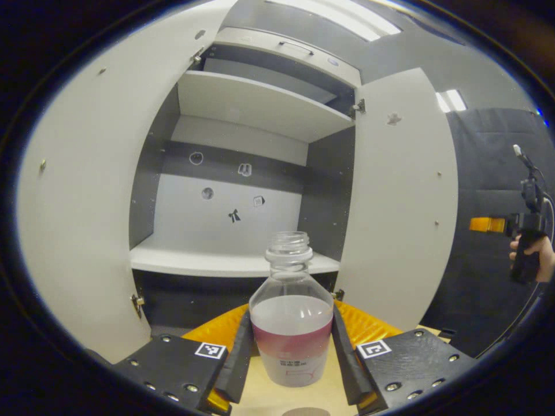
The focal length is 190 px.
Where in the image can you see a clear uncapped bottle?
(291, 341)

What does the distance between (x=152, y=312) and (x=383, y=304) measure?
548 millimetres

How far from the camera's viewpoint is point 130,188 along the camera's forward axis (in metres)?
0.252

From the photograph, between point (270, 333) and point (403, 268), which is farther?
point (403, 268)

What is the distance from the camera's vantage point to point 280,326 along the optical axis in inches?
3.57

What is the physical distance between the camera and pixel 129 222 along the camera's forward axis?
26.0 cm

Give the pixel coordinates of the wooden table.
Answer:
[262, 398]

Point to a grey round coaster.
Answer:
(306, 411)

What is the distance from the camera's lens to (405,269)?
0.884ft

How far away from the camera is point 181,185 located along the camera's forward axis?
52.5cm

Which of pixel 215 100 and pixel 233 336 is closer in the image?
pixel 233 336

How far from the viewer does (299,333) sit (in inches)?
3.45

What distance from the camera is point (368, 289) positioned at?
0.334 metres

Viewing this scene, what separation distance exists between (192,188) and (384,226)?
1.783ft

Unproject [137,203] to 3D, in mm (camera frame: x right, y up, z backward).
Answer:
(-298, 12, -311)

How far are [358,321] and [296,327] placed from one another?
0.043 m

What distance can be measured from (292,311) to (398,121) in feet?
1.515

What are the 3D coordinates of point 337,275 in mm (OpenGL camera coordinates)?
(154, -198, -431)

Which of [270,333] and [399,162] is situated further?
[399,162]

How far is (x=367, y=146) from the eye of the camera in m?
0.406
